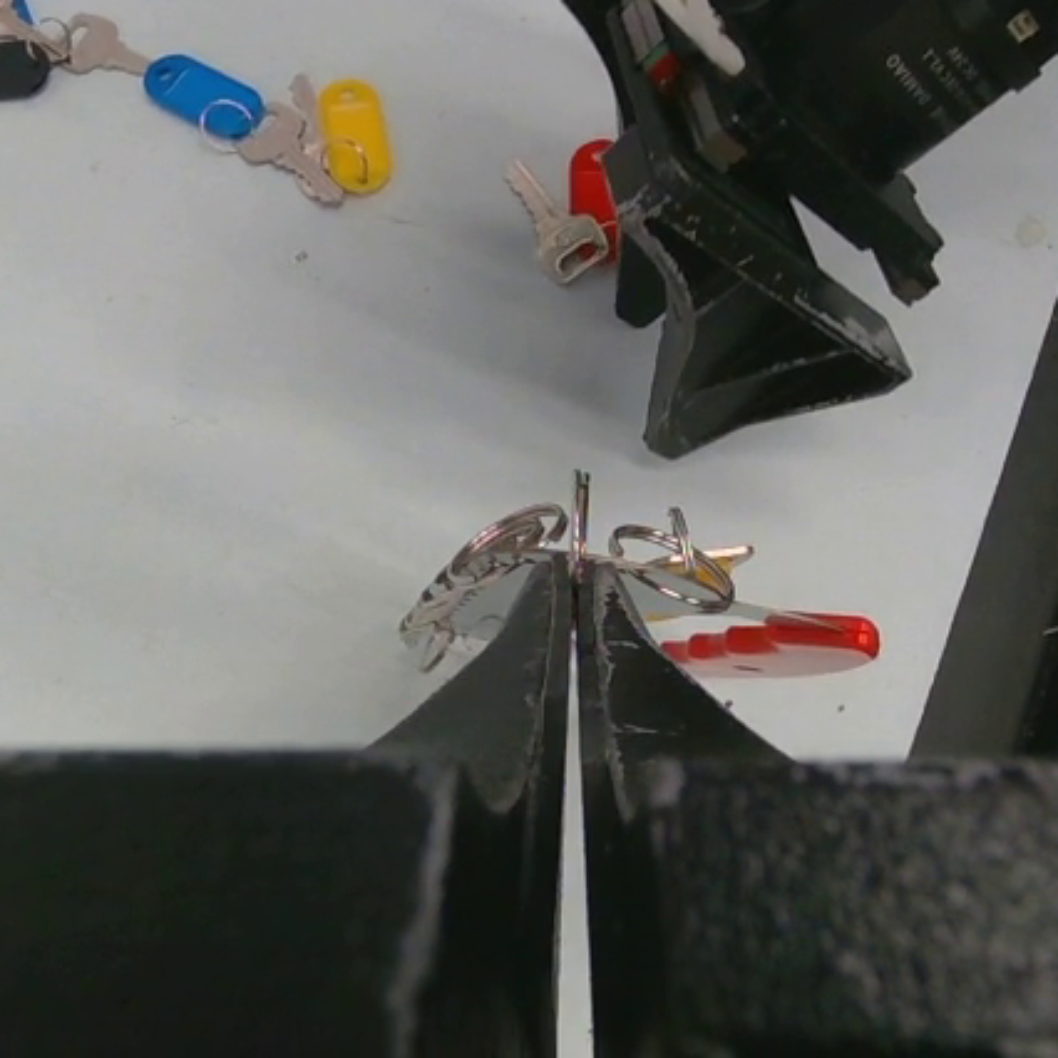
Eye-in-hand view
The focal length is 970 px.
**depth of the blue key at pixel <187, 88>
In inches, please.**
13.7 inches.

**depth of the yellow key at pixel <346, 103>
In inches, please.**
13.7 inches.

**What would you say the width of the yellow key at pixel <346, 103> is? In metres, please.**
0.021 metres.

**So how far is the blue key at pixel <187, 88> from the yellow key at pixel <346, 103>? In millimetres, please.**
59 millimetres.

